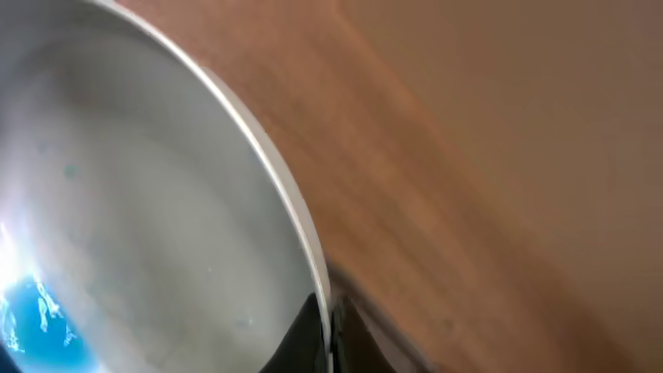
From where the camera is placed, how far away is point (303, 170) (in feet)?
1.302

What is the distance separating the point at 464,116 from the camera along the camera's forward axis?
51.2 cm

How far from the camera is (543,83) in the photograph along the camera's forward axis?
42.2cm

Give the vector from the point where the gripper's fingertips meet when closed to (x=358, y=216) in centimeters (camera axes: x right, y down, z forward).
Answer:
(3.8, 0.3, 32.4)

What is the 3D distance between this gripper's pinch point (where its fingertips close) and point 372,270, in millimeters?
319

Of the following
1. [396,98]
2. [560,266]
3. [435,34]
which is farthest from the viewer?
[560,266]

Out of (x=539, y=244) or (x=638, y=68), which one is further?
(x=539, y=244)

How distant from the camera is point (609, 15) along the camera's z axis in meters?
0.348

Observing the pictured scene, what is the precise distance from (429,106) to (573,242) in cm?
32.4

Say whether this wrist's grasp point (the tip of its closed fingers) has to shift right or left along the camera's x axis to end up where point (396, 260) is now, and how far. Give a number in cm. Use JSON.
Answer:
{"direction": "right", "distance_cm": 8.6}

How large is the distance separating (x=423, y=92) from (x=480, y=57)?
0.100 metres

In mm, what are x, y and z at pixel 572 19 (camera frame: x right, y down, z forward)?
(269, -183, 367)

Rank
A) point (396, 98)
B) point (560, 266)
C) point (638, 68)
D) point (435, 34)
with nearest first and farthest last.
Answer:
point (638, 68) < point (435, 34) < point (396, 98) < point (560, 266)

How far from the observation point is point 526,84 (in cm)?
43.4

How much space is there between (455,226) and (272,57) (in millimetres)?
357

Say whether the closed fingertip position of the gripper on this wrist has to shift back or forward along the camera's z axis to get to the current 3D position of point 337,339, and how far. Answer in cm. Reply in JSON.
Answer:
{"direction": "back", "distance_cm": 2.8}

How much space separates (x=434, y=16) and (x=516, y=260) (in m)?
0.412

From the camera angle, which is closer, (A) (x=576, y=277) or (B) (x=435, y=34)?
(B) (x=435, y=34)

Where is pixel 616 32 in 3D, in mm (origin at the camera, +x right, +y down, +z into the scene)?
(306, -162, 353)

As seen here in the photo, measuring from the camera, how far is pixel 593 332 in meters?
0.619

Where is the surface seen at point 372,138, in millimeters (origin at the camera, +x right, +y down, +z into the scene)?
(62, -67, 478)

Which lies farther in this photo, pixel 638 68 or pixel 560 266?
pixel 560 266

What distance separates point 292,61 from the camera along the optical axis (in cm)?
44.7

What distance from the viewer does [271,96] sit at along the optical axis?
40.9 cm

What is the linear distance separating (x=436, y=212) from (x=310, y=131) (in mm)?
226

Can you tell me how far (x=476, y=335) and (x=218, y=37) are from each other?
510 millimetres

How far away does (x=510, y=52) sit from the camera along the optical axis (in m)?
0.422
